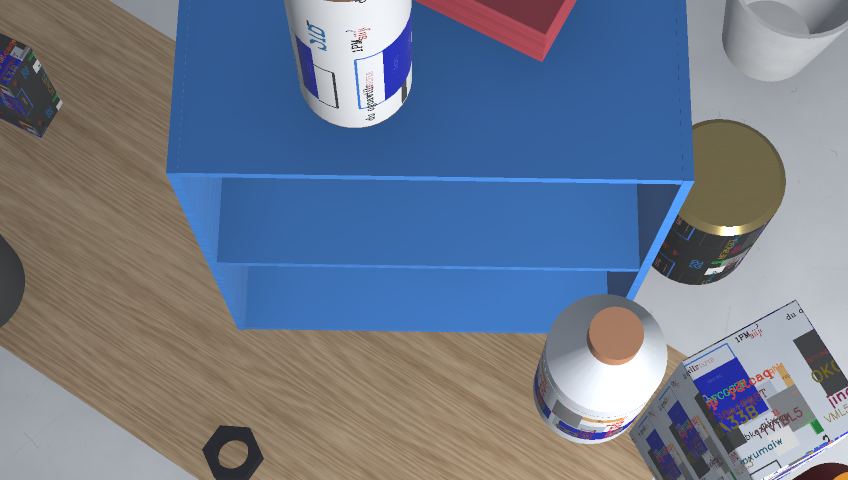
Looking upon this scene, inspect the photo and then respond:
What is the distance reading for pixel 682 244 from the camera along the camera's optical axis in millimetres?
886

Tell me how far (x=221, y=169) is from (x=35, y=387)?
0.33 metres

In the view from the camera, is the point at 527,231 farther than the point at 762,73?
No

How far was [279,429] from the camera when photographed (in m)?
0.92

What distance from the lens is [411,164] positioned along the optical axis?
674 millimetres

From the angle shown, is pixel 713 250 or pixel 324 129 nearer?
pixel 324 129

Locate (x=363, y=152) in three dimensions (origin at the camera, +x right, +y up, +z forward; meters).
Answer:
(-0.028, 0.041, 0.676)

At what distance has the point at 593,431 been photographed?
87.8cm

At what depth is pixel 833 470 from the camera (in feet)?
2.67

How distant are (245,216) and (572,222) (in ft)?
0.60

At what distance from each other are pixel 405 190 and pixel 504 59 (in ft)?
0.48

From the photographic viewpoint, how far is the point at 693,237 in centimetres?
86.7

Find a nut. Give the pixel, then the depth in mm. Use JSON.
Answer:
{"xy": [224, 438], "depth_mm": 904}

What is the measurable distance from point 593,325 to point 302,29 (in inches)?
10.99

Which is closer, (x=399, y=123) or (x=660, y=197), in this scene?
(x=399, y=123)

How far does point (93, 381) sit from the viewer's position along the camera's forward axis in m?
0.93

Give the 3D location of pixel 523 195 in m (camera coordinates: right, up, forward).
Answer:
(0.056, 0.025, 0.817)

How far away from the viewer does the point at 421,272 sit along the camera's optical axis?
0.95 metres
